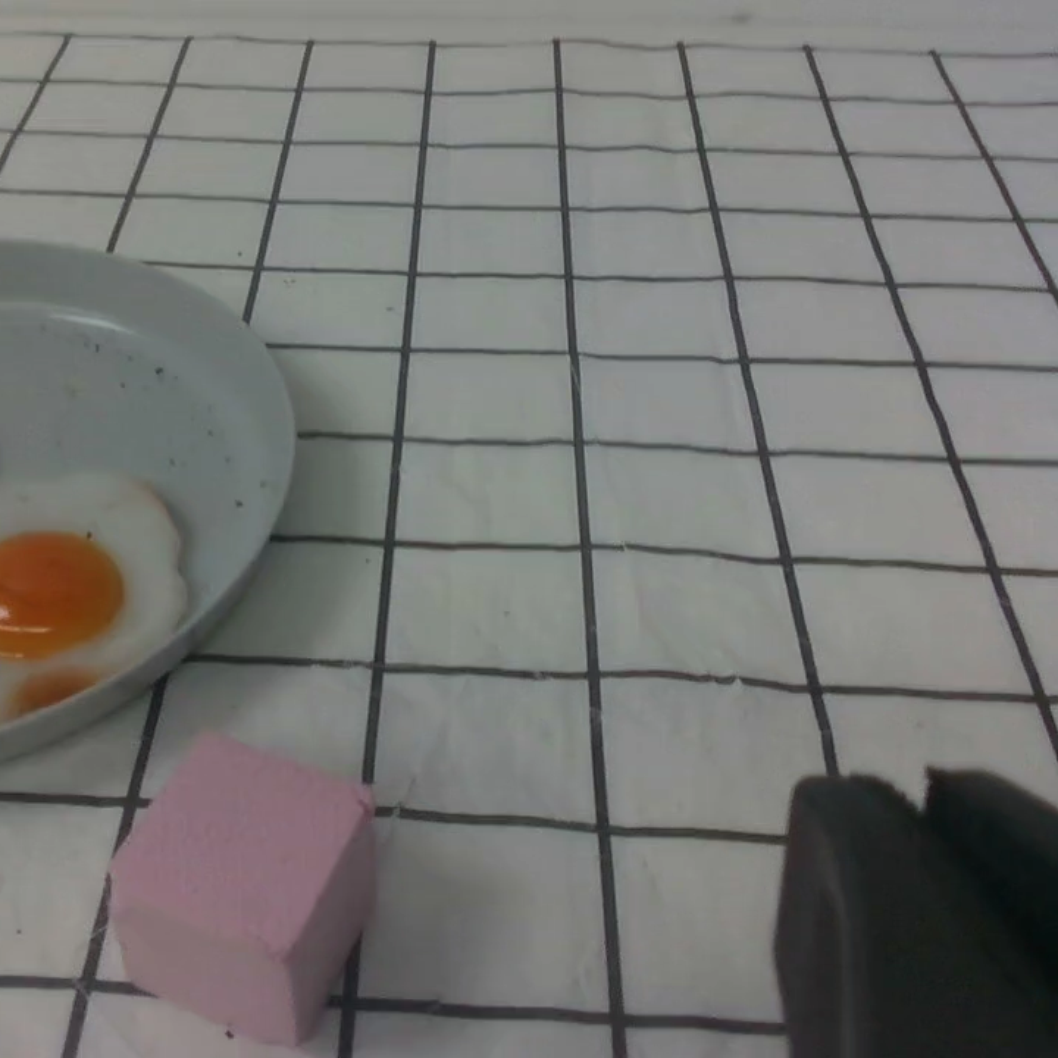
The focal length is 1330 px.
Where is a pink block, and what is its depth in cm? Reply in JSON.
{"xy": [246, 880], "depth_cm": 22.1}
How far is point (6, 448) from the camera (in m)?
0.350
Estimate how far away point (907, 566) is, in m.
0.317
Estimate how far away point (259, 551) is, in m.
0.303
